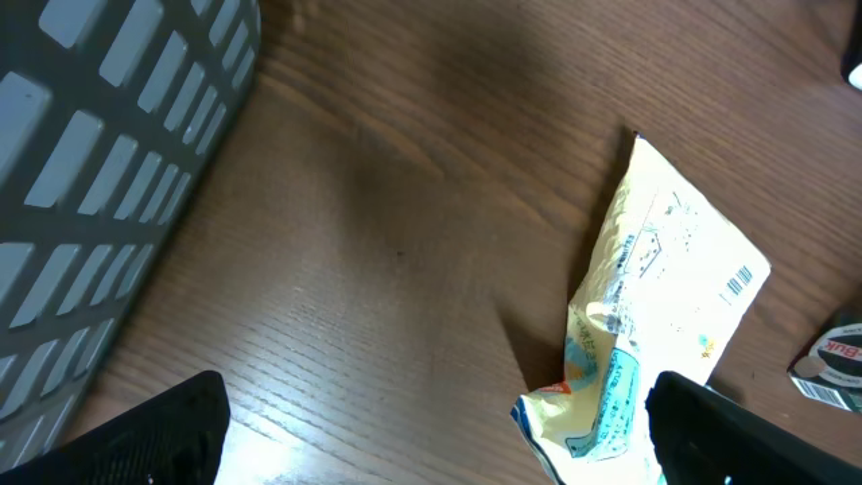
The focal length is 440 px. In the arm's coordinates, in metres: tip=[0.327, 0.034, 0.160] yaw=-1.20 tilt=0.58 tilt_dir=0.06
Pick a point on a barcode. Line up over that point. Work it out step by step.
Barcode: pixel (818, 392)
Going straight down, the gripper lands at: (376, 324)
Offset right in the picture ≈ 0.311 m
Offset up in the picture ≈ -0.051 m
Picture right, in the arm's axes = (cos(yaw), sin(yaw)) = (cos(-1.20), sin(-1.20)) = (0.362, -0.932)
Picture up, in the arm's axes = (-sin(yaw), cos(yaw)) = (0.932, 0.362)
Move = offset right * picture right + offset up * picture up = 0.311 * (0.362, -0.932) + (-0.051) * (0.932, 0.362) = (0.065, -0.308) m
New position = tip + move = (0.327, 0.034) + (0.065, -0.308) = (0.392, -0.274) m
Length of the move = sqrt(0.065^2 + (-0.308)^2) = 0.315 m
Already lined up (within 0.02 m)? 0.315 >= 0.02, so no
